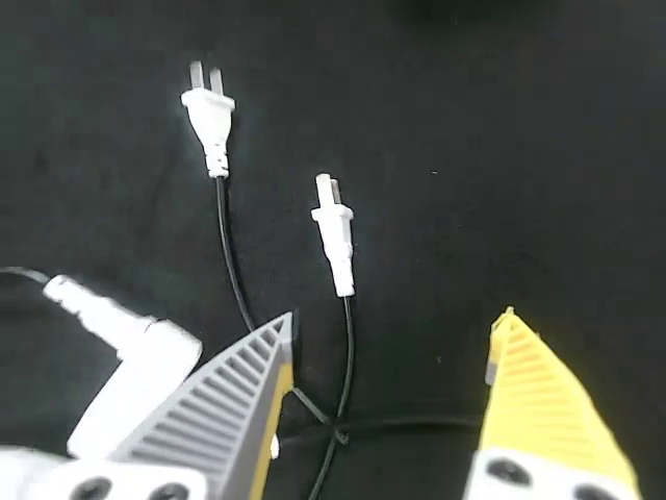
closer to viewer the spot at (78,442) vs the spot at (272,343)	spot at (272,343)
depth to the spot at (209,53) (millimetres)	231
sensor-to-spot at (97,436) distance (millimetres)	158
